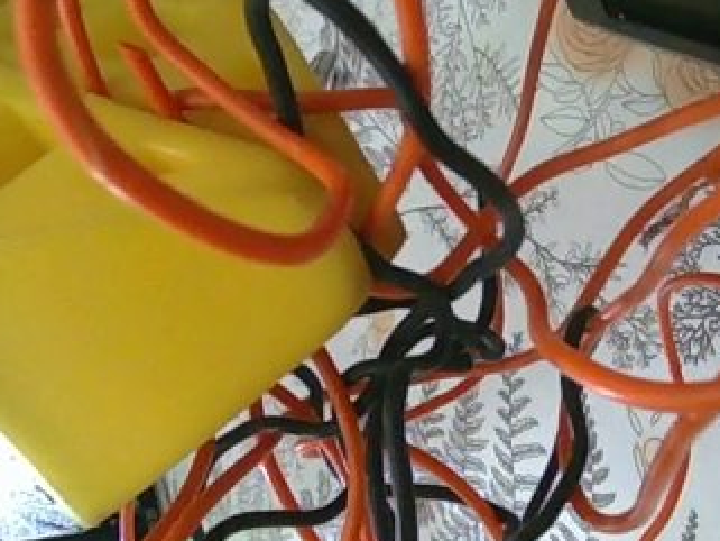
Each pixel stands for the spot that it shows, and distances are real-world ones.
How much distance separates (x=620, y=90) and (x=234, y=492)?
0.804ft

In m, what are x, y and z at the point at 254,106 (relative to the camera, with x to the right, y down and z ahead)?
(-0.008, -0.013, 0.072)

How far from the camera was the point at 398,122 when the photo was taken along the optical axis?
311mm

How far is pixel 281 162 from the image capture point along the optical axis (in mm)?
70

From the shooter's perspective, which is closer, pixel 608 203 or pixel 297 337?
pixel 297 337

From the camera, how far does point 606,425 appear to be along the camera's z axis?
0.689 feet

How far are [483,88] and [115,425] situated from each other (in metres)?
0.21

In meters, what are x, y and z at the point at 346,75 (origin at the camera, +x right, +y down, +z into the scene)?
(-0.005, -0.077, 0.345)

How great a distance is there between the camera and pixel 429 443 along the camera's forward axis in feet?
0.89

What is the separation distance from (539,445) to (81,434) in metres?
0.17

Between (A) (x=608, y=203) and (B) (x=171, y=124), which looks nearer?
(B) (x=171, y=124)

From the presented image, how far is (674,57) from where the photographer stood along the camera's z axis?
0.672 feet

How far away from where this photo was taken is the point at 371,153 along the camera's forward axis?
0.32 m

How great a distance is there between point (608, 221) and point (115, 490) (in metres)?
0.16

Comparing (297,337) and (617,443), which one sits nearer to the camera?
(297,337)

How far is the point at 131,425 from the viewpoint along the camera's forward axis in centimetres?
7.7

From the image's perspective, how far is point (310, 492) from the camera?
1.093 ft

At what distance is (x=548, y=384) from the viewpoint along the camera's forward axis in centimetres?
22.9

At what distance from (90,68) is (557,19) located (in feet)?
0.62

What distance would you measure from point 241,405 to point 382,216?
0.02 metres

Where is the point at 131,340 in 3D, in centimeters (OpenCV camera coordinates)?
(-1.9, 0.6, 7.2)
